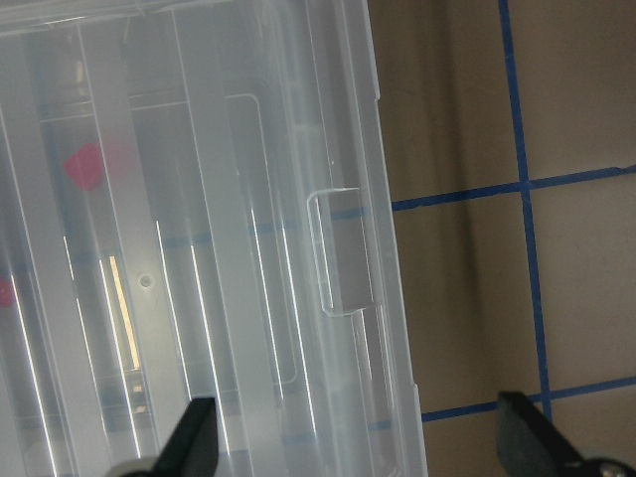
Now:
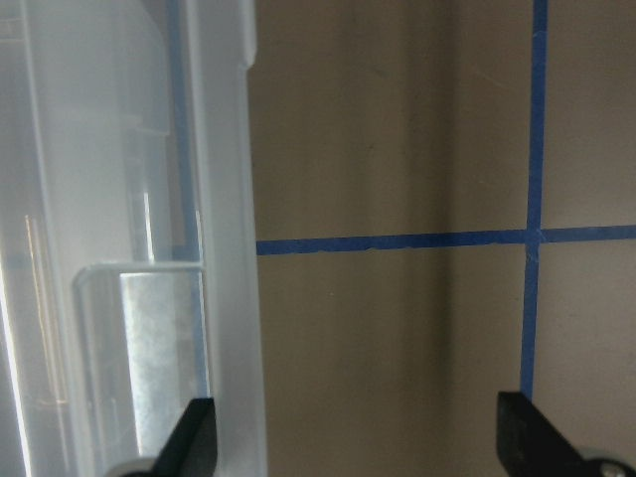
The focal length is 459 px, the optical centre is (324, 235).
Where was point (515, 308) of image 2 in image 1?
[519, 236]
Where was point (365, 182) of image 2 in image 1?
[408, 163]
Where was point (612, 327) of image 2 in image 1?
[588, 242]
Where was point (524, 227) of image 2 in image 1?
[517, 180]
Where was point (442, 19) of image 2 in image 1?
[445, 54]
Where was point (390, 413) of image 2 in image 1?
[444, 319]
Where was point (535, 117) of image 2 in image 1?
[513, 108]
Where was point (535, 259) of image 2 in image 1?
[528, 201]
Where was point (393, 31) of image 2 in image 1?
[415, 66]
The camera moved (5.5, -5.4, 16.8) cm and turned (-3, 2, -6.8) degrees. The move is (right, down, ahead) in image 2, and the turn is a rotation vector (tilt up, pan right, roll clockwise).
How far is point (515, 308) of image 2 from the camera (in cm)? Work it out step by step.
Match in image 1: (519, 236)
Lens distortion: small
With the camera's turn undone = (519, 236) rotated by (3, -2, 6.8) degrees = (500, 234)
Parallax in y = 234 - 308 = -74 px
Pixels from centre = 234 - 235 = -1 px
Depth = (focal length * move down - pixels from centre * move ahead) / parallax = (459 * (-5.4) - (-1) * 16.8) / (-74) = (-2478.6 - (-16.8)) / (-74) = -2461.8 / (-74) = 33.3 cm
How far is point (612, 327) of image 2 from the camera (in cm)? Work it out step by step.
Match in image 1: (588, 242)
Lens distortion: small
With the camera's turn undone = (588, 242) rotated by (3, -2, 6.8) degrees = (566, 248)
Parallax in y = 248 - 327 = -79 px
Pixels from centre = 248 - 235 = 13 px
Depth = (focal length * move down - pixels from centre * move ahead) / parallax = (459 * (-5.4) - 13 * 16.8) / (-79) = (-2478.6 - 218.4) / (-79) = -2697 / (-79) = 34.1 cm
